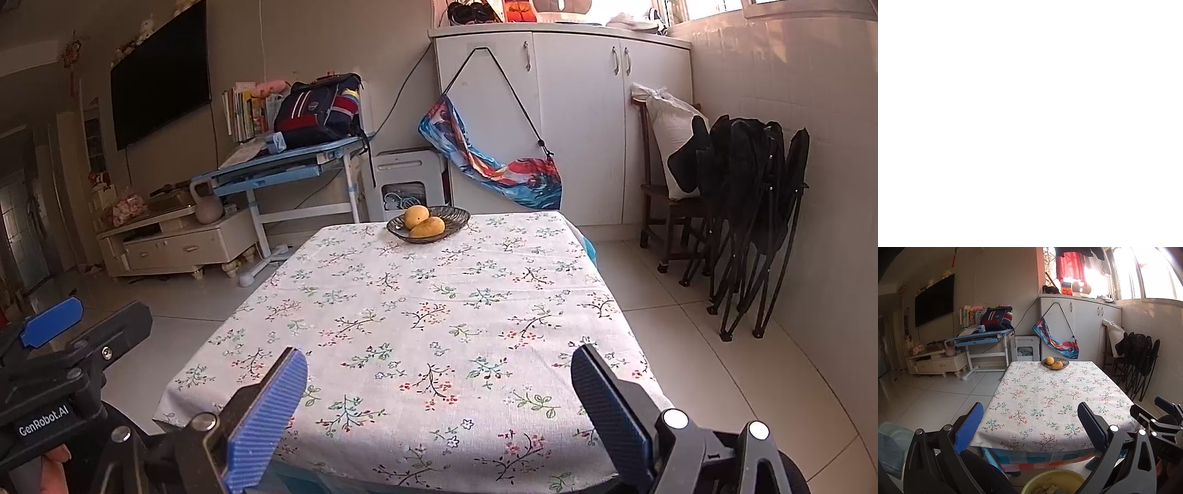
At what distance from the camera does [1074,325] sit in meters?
1.298

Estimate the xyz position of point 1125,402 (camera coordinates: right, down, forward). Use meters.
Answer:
(0.327, 0.112, 0.291)

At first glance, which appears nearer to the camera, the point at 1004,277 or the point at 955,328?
the point at 1004,277

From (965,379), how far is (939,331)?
1117mm

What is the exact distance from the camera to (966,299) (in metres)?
1.358

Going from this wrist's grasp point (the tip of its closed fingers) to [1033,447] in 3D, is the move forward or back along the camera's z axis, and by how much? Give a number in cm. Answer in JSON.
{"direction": "forward", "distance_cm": 10.0}

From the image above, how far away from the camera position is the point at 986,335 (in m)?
1.175

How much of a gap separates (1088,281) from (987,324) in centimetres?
161.3

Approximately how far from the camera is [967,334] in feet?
3.716

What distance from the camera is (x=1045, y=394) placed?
1.304 ft

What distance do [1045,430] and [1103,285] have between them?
85.78 inches

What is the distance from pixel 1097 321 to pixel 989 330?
1.325m

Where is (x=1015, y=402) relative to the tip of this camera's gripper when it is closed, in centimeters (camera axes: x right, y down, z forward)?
(-4.6, 6.8, 23.0)

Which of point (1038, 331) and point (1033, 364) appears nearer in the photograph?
point (1033, 364)

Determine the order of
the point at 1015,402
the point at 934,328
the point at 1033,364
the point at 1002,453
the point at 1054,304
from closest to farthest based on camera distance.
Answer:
the point at 1002,453 < the point at 1015,402 < the point at 1033,364 < the point at 1054,304 < the point at 934,328

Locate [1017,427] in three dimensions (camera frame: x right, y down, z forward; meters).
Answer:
(-0.029, 0.141, 0.263)

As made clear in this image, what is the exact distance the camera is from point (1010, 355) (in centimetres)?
155.9

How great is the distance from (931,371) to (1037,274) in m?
2.226

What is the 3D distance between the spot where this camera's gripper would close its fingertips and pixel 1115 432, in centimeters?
9.6

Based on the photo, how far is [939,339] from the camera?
5.300 feet

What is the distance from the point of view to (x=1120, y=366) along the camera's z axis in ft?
4.236

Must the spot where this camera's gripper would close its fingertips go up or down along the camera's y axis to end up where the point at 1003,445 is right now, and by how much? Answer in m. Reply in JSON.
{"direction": "down", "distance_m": 0.150}

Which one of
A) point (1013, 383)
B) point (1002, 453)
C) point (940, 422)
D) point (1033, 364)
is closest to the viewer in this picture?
point (1002, 453)

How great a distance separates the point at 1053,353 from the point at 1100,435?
1.417 m

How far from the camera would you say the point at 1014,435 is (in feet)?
0.795

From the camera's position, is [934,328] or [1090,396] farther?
[934,328]

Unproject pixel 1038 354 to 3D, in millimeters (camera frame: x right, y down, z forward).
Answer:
(108, -198, 1473)
